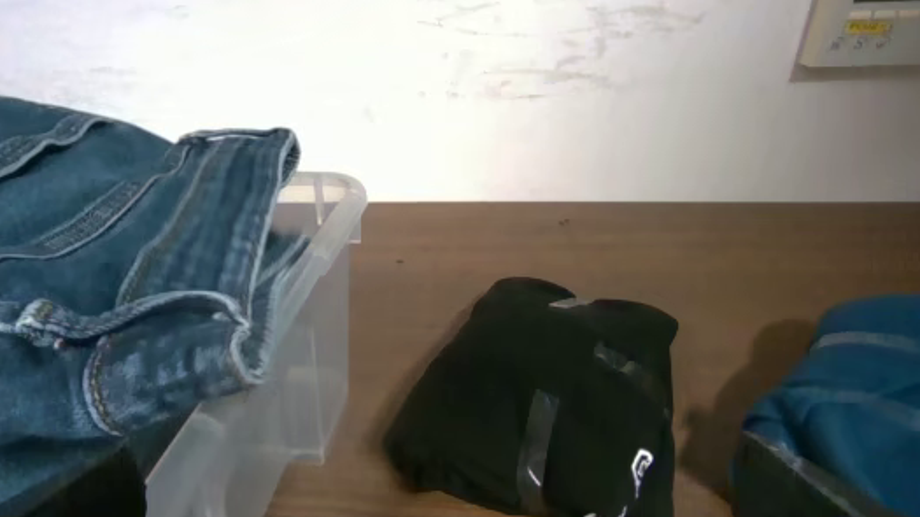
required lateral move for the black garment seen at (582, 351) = right
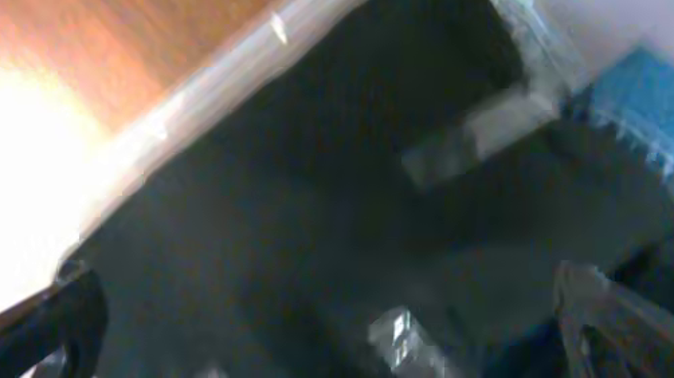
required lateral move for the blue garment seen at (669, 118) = right
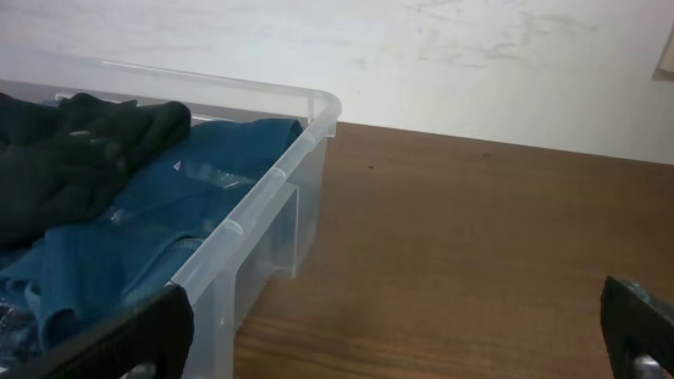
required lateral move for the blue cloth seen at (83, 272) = left
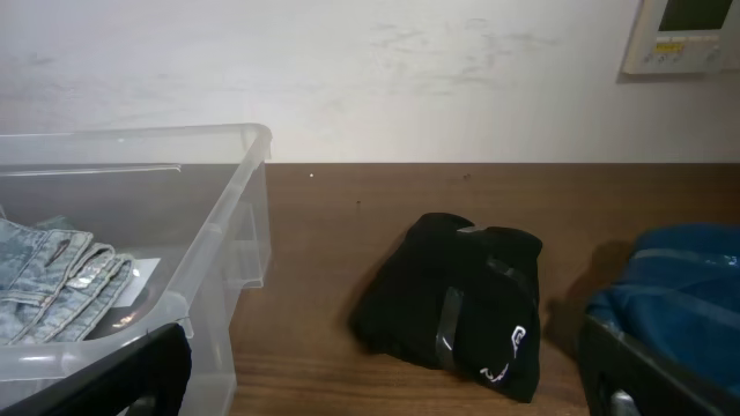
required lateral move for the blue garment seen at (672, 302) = right
